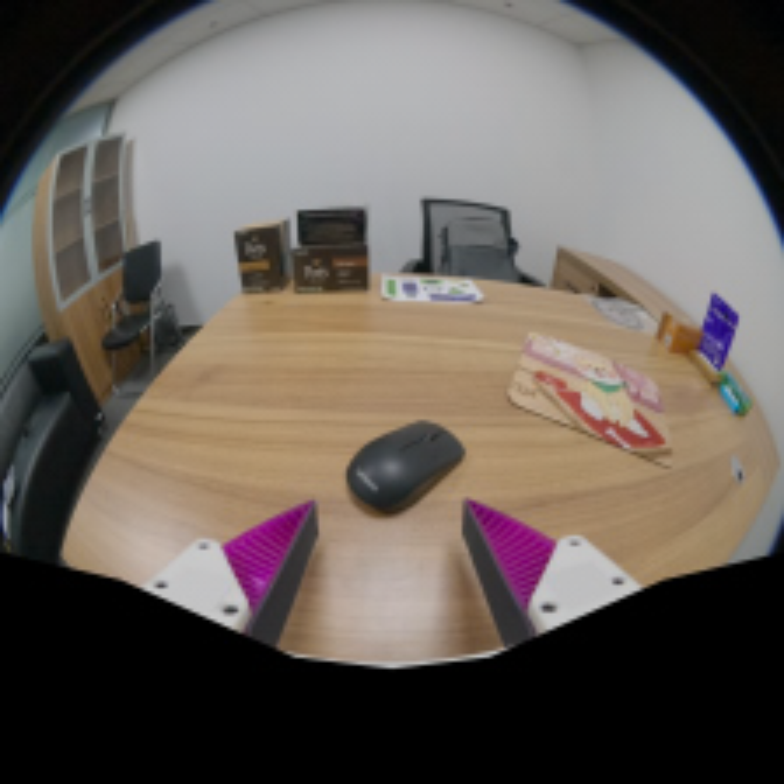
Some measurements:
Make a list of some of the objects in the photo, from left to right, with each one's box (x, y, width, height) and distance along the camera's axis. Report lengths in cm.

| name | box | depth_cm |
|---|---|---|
| black cardboard box | [234, 220, 56, 74] | 52.4 |
| black cardboard box | [290, 245, 81, 49] | 54.0 |
| black cardboard box | [298, 206, 70, 39] | 50.4 |
| black computer mouse | [346, 420, 120, 91] | 22.9 |
| white printed paper | [382, 276, 101, 28] | 58.9 |
| black office chair | [402, 200, 140, 87] | 113.2 |
| cartoon mouse pad | [508, 332, 164, 134] | 34.2 |

